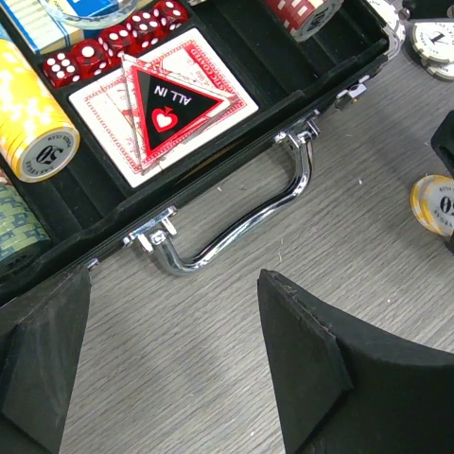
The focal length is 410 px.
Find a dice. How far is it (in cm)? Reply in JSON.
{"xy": [116, 42], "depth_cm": 23.7}
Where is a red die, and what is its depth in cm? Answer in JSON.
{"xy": [61, 70], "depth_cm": 22.9}
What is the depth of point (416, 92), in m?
0.291
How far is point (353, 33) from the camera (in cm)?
26.6
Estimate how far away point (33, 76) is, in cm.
21.2
